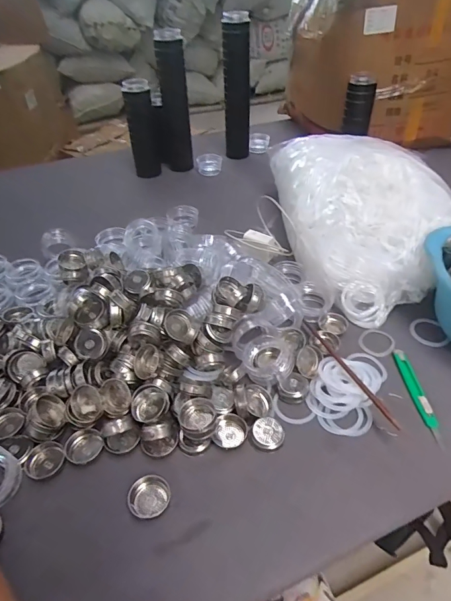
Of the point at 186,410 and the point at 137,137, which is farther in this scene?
the point at 137,137

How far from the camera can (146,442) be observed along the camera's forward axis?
1.618 feet

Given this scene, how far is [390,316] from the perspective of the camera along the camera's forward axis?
0.644m

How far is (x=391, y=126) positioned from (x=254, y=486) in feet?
3.317

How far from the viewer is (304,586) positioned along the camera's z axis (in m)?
0.527

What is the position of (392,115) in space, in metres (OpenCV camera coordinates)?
(0.444, -0.491, 1.058)

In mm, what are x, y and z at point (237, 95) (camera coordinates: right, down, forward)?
(33, -548, 1063)

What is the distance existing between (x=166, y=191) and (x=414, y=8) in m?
0.744

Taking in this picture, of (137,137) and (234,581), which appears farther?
(137,137)

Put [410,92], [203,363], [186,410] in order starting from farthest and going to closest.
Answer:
[410,92], [203,363], [186,410]

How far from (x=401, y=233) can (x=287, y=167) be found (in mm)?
292

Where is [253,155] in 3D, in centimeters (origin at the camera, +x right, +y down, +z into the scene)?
(8.3, -42.6, 116.8)

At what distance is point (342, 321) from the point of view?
2.080 feet

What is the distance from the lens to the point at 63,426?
1.657ft

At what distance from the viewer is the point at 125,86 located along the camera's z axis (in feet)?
3.231

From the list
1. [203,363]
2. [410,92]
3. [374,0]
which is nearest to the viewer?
[203,363]

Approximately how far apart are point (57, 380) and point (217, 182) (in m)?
0.800

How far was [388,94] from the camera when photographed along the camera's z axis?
40.19 inches

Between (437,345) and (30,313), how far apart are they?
2.120ft

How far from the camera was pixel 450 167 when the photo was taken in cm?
116.2

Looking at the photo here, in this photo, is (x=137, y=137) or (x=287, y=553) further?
(x=137, y=137)

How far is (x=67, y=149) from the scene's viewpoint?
228.9 centimetres

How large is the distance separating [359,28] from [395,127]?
0.272m
